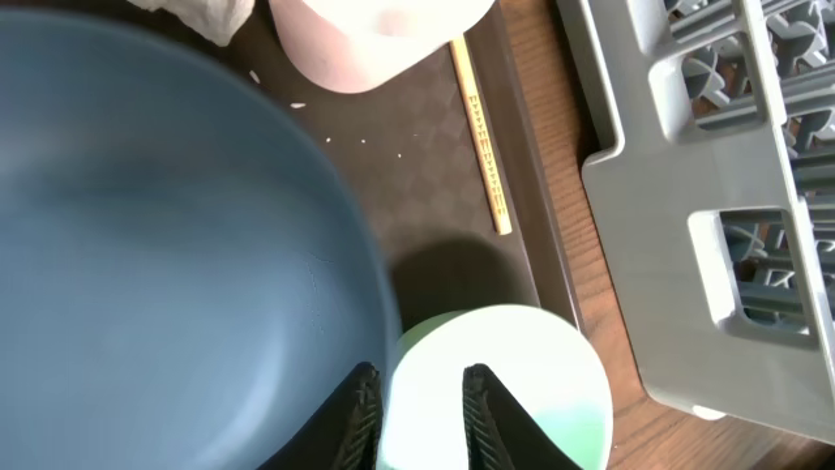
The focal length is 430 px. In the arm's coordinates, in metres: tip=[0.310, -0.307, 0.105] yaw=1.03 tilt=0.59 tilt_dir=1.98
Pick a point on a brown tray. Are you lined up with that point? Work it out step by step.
Brown tray: at (462, 268)
Spot straight below the gripper: (334, 312)
Gap right in the picture: about 0.067 m
Gap up in the picture: about 0.019 m
Picture right, in the arm's axes = (cos(yaw), sin(yaw)) = (cos(1.03), sin(1.03)) = (0.515, 0.857)
Picture up, in the arm's axes = (-sin(yaw), cos(yaw)) = (-0.857, 0.515)
Move = gap right * picture right + gap up * picture up = 0.067 * (0.515, 0.857) + 0.019 * (-0.857, 0.515) = (0.018, 0.067) m
New position = tip + move = (0.310, -0.307) + (0.018, 0.067) = (0.328, -0.240) m
Distance to move = sqrt(0.018^2 + 0.067^2) = 0.069 m
Lined up (within 0.02 m)? 0.069 >= 0.02, so no
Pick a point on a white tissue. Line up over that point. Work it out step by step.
White tissue: at (213, 18)
Spot straight below the gripper: (334, 312)
Gap right in the picture: about -0.051 m
Gap up in the picture: about 0.121 m
Picture right, in the arm's axes = (cos(yaw), sin(yaw)) = (cos(1.03), sin(1.03)) = (0.515, 0.857)
Picture up, in the arm's axes = (-sin(yaw), cos(yaw)) = (-0.857, 0.515)
Move = gap right * picture right + gap up * picture up = -0.051 * (0.515, 0.857) + 0.121 * (-0.857, 0.515) = (-0.130, 0.019) m
New position = tip + move = (0.310, -0.307) + (-0.130, 0.019) = (0.180, -0.288) m
Distance to move = sqrt((-0.130)^2 + 0.019^2) = 0.131 m
Lined up already (within 0.02 m)? 0.131 >= 0.02, so no
